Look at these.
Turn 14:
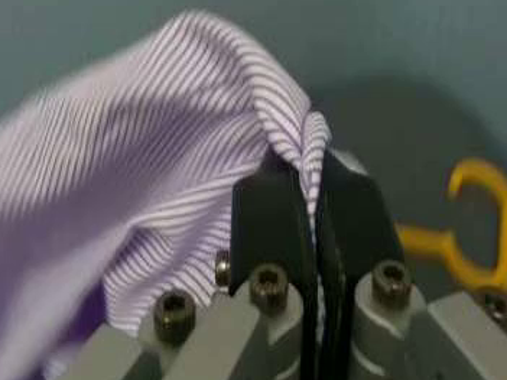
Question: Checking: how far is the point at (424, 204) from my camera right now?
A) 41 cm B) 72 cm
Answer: A) 41 cm

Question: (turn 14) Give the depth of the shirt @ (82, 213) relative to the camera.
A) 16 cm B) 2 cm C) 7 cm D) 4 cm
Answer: A) 16 cm

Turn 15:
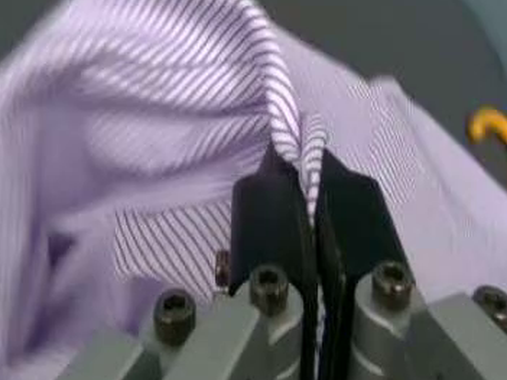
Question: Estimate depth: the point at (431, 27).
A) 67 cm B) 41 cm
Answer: B) 41 cm

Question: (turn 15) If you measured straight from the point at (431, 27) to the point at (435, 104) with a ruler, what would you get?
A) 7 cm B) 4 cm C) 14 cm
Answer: A) 7 cm

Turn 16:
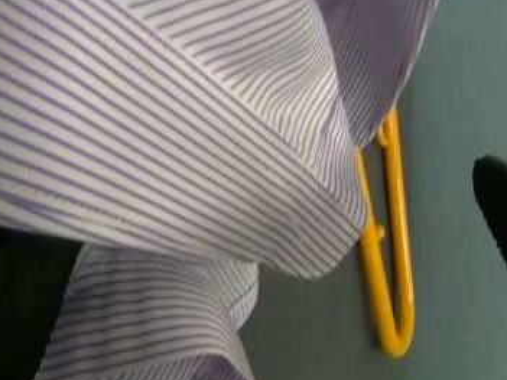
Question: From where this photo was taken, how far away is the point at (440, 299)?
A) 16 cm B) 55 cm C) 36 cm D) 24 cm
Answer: C) 36 cm

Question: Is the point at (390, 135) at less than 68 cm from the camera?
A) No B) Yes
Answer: B) Yes

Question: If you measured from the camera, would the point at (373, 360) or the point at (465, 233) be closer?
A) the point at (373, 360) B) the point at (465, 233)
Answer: A) the point at (373, 360)

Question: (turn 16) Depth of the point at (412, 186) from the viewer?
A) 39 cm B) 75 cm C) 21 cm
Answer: A) 39 cm

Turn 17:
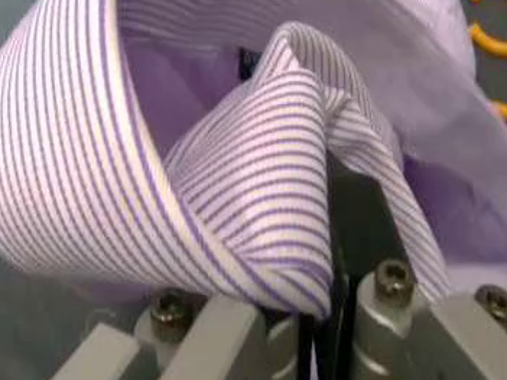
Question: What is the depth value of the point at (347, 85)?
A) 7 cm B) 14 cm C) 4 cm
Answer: B) 14 cm

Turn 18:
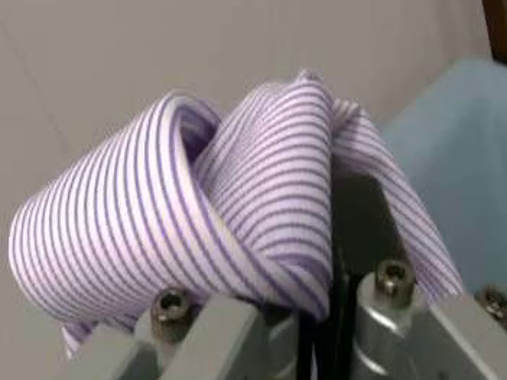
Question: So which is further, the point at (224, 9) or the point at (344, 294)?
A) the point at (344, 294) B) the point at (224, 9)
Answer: B) the point at (224, 9)

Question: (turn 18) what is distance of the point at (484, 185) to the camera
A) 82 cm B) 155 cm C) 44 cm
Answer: A) 82 cm

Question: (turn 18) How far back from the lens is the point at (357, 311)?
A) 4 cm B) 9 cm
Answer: B) 9 cm

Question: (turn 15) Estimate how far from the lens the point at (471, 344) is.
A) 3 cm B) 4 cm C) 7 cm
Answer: C) 7 cm

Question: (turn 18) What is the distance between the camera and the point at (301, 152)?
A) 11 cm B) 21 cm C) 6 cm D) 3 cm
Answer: A) 11 cm

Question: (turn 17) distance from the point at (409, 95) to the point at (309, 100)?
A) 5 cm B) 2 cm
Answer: A) 5 cm

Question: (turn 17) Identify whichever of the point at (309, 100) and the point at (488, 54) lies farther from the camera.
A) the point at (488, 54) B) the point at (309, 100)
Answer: A) the point at (488, 54)

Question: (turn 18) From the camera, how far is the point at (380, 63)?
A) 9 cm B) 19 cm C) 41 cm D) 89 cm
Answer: D) 89 cm

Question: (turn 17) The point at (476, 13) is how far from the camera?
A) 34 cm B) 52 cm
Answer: B) 52 cm

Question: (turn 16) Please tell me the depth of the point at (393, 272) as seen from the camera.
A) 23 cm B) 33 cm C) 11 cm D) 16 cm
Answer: B) 33 cm

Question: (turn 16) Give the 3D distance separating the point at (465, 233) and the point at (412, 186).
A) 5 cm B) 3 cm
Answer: A) 5 cm

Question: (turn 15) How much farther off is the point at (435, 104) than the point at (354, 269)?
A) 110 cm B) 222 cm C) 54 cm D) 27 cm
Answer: D) 27 cm

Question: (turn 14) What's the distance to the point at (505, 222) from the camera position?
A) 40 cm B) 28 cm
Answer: A) 40 cm

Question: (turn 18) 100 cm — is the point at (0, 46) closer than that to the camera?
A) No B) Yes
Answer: B) Yes

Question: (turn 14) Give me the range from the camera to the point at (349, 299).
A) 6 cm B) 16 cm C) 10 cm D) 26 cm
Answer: C) 10 cm

